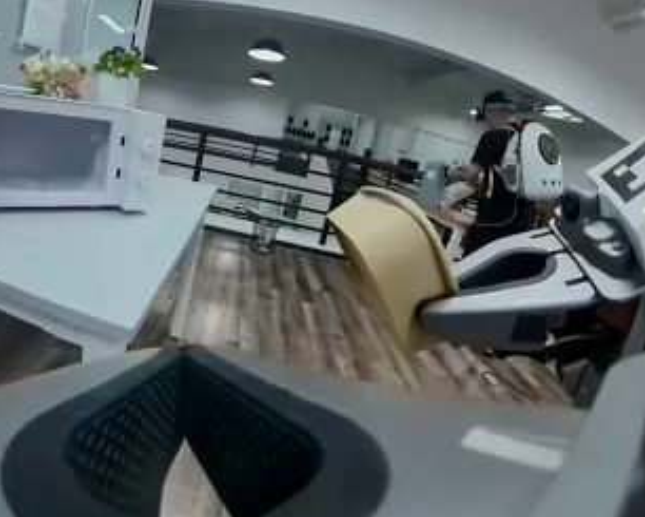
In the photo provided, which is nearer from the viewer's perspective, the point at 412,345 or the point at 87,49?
the point at 412,345

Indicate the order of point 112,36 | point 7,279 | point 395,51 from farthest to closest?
point 395,51 → point 112,36 → point 7,279

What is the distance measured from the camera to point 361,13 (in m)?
2.42

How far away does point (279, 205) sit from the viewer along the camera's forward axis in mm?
3202

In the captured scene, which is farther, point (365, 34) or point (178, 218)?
point (365, 34)

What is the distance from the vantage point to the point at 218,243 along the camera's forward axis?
2.60 m

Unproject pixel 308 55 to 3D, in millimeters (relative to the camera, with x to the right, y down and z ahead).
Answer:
(-7, -2346, 3387)

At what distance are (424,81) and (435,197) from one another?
2.06 m

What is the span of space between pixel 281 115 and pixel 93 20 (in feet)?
8.21

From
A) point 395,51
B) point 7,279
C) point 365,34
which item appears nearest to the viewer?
point 7,279

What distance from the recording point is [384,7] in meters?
2.45

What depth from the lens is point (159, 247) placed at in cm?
53.3

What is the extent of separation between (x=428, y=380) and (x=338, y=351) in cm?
51.2

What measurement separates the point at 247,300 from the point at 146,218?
134.3 cm

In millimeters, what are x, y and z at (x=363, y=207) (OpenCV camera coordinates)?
(30, -35, 234)

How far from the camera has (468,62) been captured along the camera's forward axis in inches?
111.70

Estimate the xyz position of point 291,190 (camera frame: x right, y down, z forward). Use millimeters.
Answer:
(-288, -678, 3236)

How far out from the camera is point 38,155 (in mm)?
466

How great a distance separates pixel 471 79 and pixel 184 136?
375.4 cm

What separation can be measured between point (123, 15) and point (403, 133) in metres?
3.44

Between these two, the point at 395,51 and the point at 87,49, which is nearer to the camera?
the point at 87,49

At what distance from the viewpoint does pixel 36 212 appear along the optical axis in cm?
45.7

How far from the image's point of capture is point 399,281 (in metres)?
0.21
